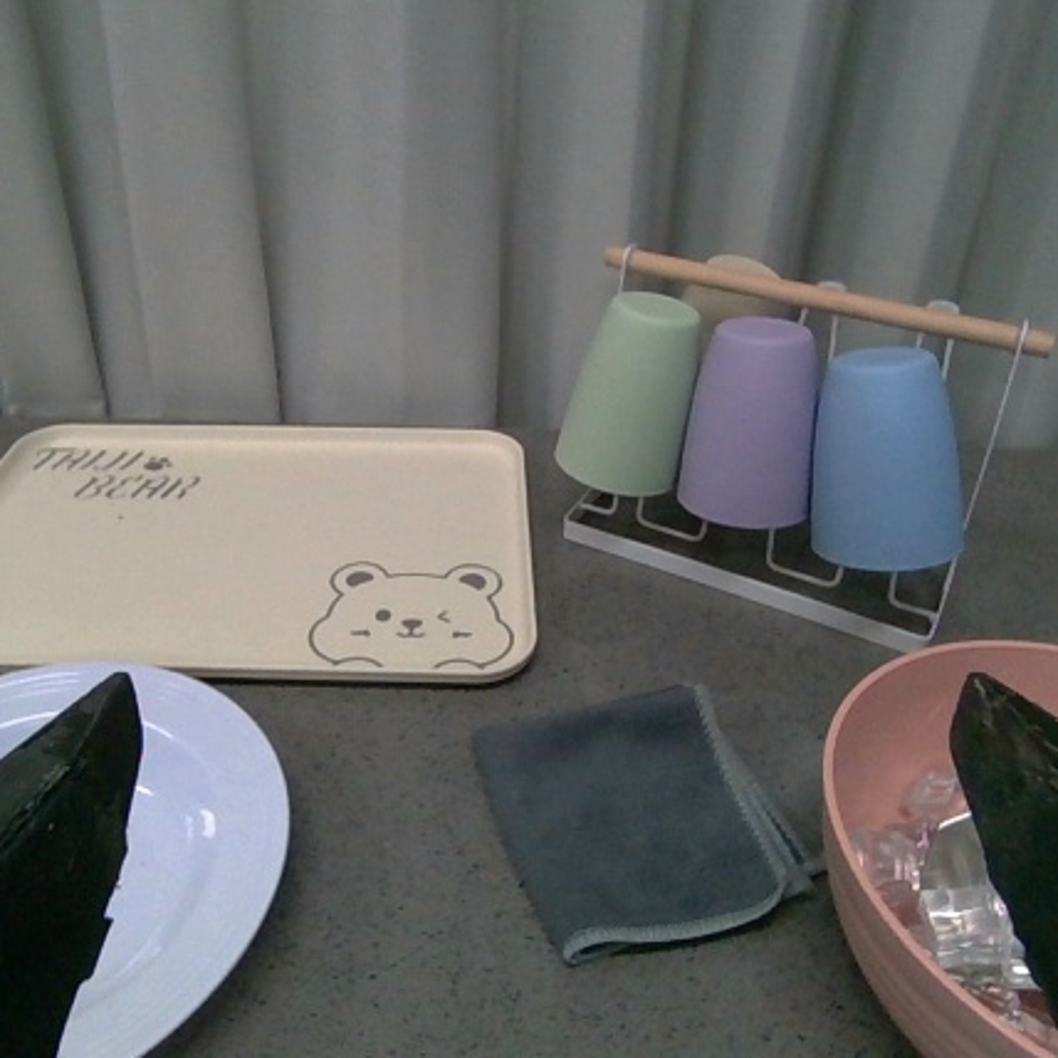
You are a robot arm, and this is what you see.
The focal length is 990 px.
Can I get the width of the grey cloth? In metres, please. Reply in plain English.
Around 0.12 m across.

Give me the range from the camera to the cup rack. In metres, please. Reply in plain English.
The camera is 0.56 m from the cup rack.

